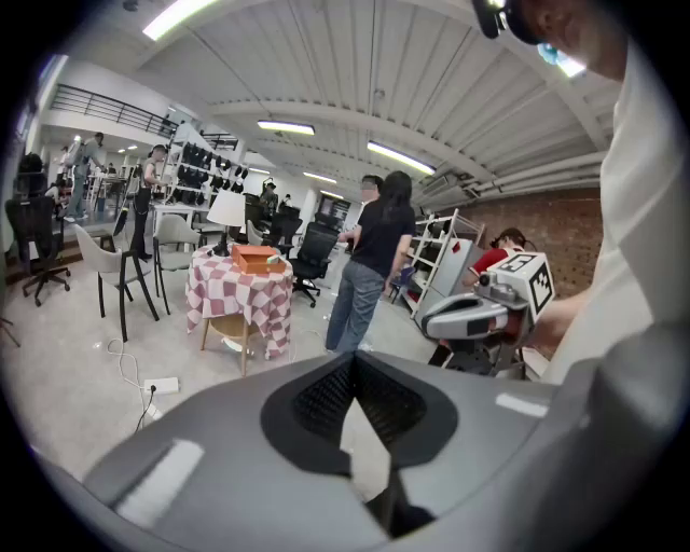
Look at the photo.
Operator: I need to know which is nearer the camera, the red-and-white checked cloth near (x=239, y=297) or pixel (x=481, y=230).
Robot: the red-and-white checked cloth near (x=239, y=297)
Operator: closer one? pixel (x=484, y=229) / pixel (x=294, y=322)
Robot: pixel (x=294, y=322)
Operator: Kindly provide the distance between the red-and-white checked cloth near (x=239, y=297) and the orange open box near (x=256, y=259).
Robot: 0.27 metres
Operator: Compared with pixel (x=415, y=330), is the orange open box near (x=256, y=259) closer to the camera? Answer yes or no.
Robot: yes
